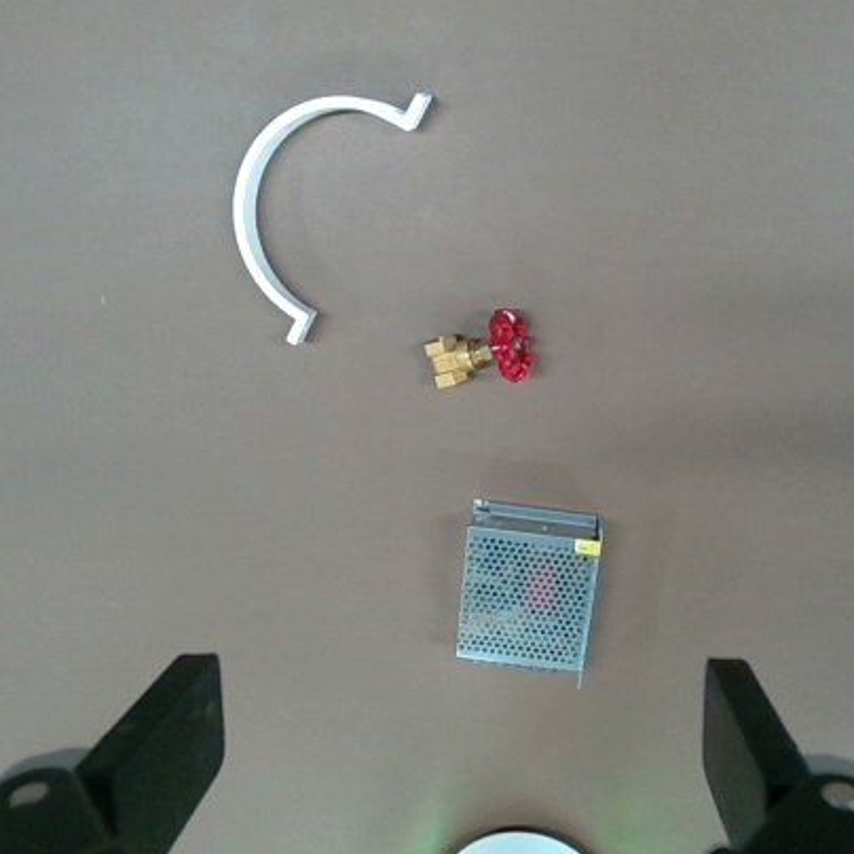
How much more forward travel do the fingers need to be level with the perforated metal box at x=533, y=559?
About 437 mm
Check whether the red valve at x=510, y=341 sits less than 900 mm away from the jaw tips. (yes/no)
Yes
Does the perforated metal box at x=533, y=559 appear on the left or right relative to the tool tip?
Right
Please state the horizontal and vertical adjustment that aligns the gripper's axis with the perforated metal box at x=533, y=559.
Right: 24 mm, down: 99 mm
